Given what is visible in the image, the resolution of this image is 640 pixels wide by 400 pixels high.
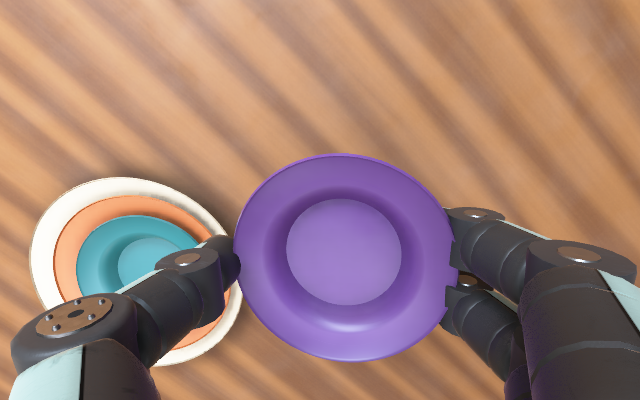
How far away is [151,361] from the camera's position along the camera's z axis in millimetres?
93

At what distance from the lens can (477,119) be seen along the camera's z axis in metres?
0.23

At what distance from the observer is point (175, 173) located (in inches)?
9.55

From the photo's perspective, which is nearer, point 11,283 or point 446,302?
point 446,302

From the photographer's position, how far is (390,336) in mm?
139

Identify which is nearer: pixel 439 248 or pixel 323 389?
pixel 439 248

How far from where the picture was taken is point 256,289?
145 mm

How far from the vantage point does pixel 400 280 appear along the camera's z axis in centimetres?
14.1

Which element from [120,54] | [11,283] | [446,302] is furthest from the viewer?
[11,283]

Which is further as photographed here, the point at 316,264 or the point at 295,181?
the point at 316,264

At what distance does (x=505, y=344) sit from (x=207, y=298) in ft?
0.35

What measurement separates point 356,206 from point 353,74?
12.9 centimetres

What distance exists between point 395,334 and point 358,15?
0.21 m

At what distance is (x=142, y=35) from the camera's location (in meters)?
0.22

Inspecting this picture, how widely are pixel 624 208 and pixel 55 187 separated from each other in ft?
1.55

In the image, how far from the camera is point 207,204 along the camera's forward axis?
25.0cm

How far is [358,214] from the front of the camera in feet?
0.46

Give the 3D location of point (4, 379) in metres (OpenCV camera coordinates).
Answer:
(-0.309, 0.176, 0.295)

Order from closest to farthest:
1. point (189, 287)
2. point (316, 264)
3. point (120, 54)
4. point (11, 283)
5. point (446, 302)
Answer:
point (189, 287), point (446, 302), point (316, 264), point (120, 54), point (11, 283)

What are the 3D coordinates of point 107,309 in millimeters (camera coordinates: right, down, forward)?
(-59, 31, 84)

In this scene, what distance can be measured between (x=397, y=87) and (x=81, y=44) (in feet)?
0.76

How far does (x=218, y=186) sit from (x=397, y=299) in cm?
16.9

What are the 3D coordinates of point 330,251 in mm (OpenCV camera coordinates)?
(5, 25, 146)
